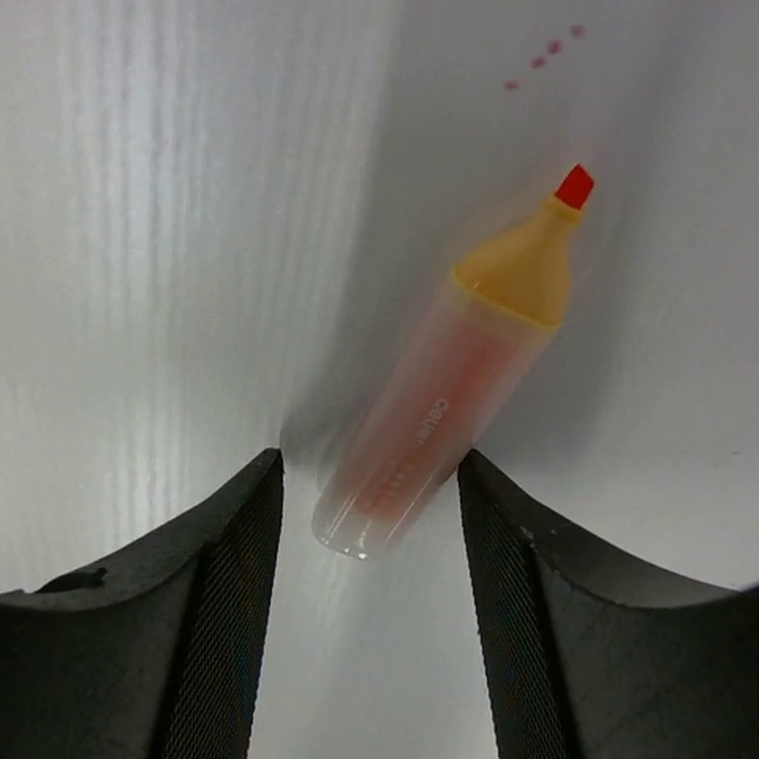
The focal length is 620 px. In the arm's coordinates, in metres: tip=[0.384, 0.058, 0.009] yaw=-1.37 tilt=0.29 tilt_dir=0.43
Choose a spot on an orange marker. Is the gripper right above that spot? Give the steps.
Orange marker: at (495, 315)
Spot straight below the gripper: (367, 467)
Error right in the picture ≈ 0.026 m
Error up in the picture ≈ 0.044 m
Picture right, in the arm's axes = (cos(yaw), sin(yaw)) = (cos(-1.37), sin(-1.37)) = (0.199, -0.980)
Picture up, in the arm's axes = (-sin(yaw), cos(yaw)) = (0.980, 0.199)
Move = error right × picture right + error up × picture up = 0.026 × (0.199, -0.980) + 0.044 × (0.980, 0.199) = (0.048, -0.017) m
Target = tip + move = (0.384, 0.058) + (0.048, -0.017) = (0.432, 0.041) m
Length of the move = √(0.048² + (-0.017)²) = 0.051 m
Lined up (within 0.02 m)? 0.051 ≥ 0.02, so no
